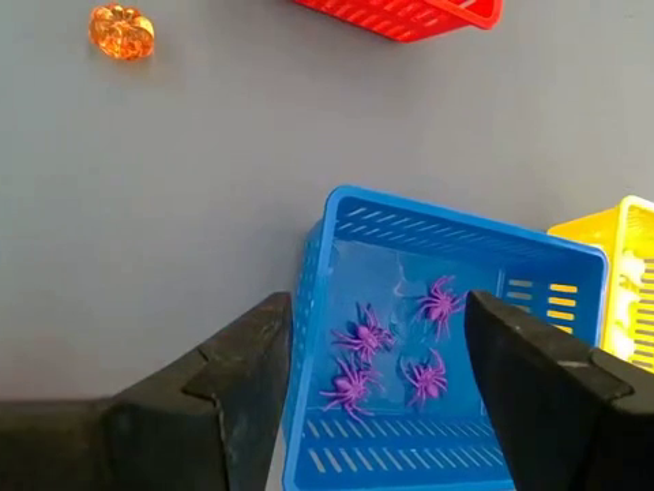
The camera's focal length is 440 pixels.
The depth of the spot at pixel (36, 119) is 17.3 cm.
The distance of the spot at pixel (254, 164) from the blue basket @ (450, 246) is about 10.3 cm.
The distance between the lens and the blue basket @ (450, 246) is 21.8 cm.
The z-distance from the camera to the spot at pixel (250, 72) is 20.6 cm.
